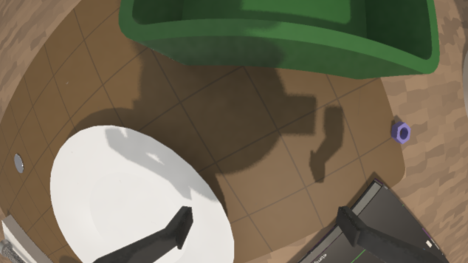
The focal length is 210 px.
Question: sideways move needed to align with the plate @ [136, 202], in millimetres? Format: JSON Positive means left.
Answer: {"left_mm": 86}

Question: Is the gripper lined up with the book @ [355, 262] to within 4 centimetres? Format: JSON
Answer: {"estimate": false}

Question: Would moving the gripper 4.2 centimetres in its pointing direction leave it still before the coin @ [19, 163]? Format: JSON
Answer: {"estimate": false}

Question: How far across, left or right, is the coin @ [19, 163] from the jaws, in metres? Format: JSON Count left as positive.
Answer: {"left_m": 0.243}

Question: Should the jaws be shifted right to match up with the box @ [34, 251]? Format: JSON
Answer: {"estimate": false}

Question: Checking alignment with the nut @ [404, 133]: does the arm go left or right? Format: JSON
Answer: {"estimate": "right"}

